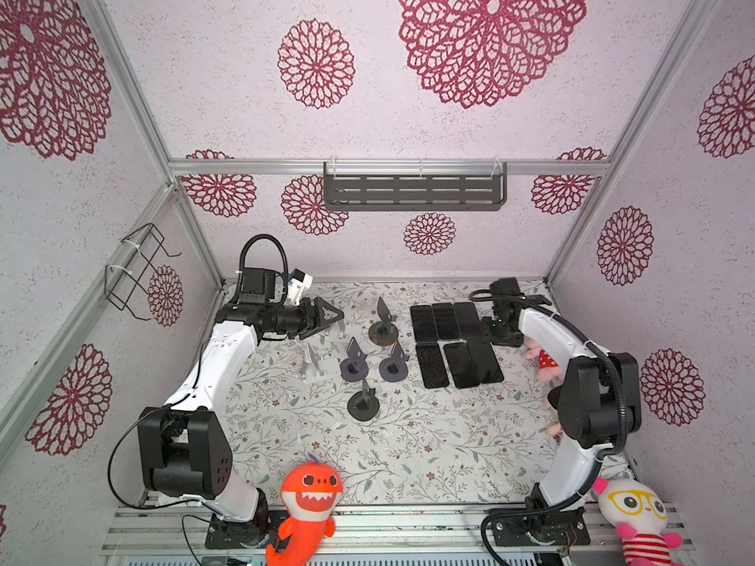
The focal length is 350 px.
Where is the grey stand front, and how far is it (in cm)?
(358, 407), 92.3 cm
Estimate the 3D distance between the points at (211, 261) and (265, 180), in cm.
37.2
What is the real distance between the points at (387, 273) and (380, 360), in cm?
37.0
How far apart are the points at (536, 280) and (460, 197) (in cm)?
50.4
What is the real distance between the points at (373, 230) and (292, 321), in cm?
53.3
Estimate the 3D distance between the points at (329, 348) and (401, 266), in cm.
40.6
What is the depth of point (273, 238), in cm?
73.7
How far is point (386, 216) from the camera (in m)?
1.097
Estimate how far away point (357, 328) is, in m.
1.099
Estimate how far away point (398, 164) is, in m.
0.941
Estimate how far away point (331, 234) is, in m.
1.142
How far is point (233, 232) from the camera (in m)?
1.128
